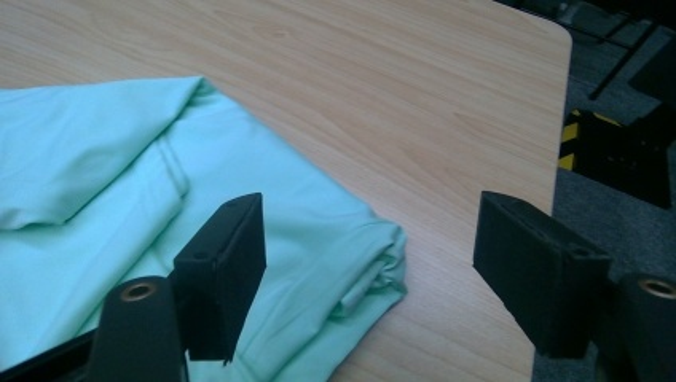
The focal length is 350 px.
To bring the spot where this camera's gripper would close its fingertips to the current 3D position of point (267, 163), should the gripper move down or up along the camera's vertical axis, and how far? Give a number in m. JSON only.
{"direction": "up", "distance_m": 0.024}

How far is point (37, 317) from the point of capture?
0.15 meters

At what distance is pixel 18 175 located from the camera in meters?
0.19

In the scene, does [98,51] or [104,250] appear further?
[98,51]

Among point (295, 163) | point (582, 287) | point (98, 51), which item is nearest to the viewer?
point (582, 287)

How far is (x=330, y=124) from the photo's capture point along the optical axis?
0.24m

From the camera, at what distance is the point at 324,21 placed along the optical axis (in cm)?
30.5

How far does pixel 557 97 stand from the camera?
289 mm

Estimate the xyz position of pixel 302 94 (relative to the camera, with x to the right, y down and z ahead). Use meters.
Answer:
(-0.026, -0.070, 0.252)

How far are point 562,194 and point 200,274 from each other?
1191mm

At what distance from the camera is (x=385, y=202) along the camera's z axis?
0.694 ft

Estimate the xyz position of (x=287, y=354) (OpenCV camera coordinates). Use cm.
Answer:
(-2.3, 7.5, 15.9)

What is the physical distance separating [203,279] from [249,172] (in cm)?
14.8

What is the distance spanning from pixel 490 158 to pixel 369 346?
0.505ft

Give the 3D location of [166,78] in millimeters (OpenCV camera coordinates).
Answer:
(-115, -76, 233)

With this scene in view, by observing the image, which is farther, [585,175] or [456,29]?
[585,175]

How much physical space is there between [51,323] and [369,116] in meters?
0.21

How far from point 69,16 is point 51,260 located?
0.21 metres

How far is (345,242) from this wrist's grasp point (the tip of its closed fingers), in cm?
8.1

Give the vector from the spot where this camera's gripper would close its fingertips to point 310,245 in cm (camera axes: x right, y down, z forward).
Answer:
(-2.4, 2.3, 7.5)

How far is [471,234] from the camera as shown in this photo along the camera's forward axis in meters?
0.21

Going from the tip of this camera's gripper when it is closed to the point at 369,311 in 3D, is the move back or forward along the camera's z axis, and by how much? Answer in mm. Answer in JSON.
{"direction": "forward", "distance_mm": 61}

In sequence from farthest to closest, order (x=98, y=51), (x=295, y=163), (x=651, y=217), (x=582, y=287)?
(x=651, y=217) → (x=98, y=51) → (x=295, y=163) → (x=582, y=287)

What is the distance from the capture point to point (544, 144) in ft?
0.84

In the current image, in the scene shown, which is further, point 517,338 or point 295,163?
point 295,163

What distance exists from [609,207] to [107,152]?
49.38 inches

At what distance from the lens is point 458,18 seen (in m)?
0.34
